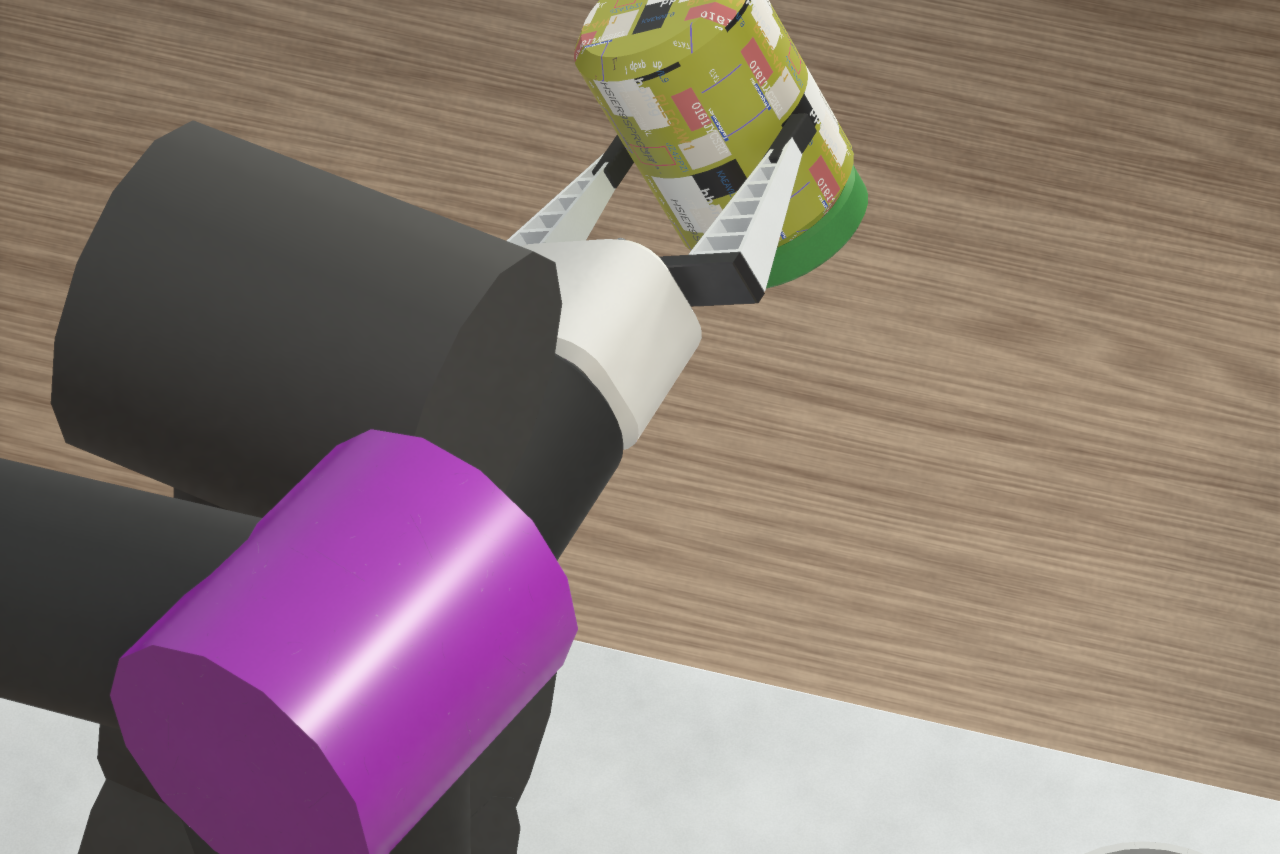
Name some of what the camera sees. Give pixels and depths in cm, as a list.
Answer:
- jar (720, 117): 149.6 cm

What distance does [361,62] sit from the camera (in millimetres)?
3019

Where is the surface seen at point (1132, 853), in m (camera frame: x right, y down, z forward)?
(0.170, 0.147, 1.496)

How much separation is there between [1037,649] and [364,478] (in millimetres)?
1686

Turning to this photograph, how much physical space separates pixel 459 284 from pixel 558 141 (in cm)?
178.7

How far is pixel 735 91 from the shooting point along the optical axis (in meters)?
1.494

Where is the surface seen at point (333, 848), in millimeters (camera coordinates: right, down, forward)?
(-72, 99, 1017)

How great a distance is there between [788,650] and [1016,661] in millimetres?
141

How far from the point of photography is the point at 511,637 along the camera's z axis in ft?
3.385

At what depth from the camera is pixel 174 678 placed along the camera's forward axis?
101.2cm

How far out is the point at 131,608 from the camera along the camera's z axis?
104.1 centimetres

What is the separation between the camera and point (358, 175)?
2.945 meters

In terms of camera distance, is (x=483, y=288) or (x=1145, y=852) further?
(x=1145, y=852)

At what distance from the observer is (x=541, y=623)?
3.415 ft

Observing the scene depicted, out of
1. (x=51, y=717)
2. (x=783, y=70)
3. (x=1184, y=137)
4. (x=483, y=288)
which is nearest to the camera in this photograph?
(x=483, y=288)

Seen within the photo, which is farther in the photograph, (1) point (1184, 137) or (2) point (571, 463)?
(1) point (1184, 137)

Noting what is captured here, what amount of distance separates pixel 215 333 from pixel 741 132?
0.349m

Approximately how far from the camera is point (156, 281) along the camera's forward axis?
1203 millimetres
